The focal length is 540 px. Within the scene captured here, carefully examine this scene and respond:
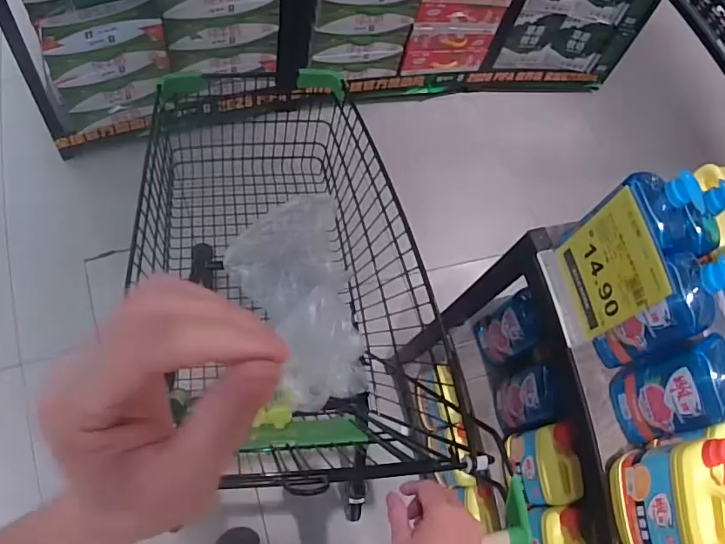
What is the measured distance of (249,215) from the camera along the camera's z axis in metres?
1.173

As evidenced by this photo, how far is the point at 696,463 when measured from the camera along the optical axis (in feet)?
1.758

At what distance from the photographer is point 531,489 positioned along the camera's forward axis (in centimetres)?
93.3

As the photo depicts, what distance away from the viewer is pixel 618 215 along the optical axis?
0.645 m

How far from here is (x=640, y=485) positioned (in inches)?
24.14

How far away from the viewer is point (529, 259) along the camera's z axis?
830mm

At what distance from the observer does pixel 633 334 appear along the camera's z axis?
2.228ft

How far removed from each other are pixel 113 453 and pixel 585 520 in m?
0.901

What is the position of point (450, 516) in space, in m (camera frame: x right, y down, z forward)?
(0.103, 0.242, 0.508)

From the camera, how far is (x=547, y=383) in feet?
3.120

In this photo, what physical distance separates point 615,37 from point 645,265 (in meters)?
1.997

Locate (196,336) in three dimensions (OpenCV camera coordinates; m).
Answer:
(-0.054, 0.021, 0.166)

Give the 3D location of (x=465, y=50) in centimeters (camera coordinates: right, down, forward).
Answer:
(43.9, -83.5, 189.9)

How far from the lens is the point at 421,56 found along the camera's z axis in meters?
1.842
